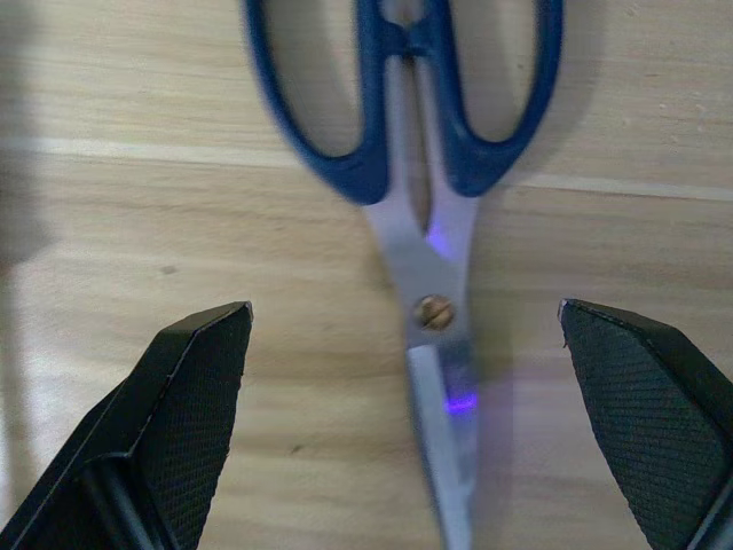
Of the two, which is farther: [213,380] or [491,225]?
[491,225]

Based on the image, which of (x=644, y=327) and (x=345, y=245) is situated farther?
(x=345, y=245)

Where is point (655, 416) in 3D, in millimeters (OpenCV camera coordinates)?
(46, 22, 70)

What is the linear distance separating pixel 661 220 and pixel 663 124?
0.092 ft

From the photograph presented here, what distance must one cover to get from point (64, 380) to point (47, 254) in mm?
38

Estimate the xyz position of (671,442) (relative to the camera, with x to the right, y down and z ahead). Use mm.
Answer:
(46, 25, 67)

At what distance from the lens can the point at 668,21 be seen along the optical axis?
12.9 cm

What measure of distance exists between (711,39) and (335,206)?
4.74 inches

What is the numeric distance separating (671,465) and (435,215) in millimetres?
81

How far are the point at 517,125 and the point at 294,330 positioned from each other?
88 mm

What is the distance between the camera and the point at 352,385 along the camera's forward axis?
132 millimetres

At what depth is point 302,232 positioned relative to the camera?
13.1 cm

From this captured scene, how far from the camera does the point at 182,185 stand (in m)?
0.131

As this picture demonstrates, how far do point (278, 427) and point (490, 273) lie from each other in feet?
0.251

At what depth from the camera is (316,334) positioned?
13.1cm

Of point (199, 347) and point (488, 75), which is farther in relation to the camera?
point (488, 75)

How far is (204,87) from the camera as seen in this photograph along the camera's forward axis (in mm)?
129

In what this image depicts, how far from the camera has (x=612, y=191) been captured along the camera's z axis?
0.130 meters

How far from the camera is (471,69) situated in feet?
0.426

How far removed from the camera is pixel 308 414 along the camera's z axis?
0.434 ft

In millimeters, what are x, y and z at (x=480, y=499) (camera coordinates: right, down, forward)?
(34, 64, 131)
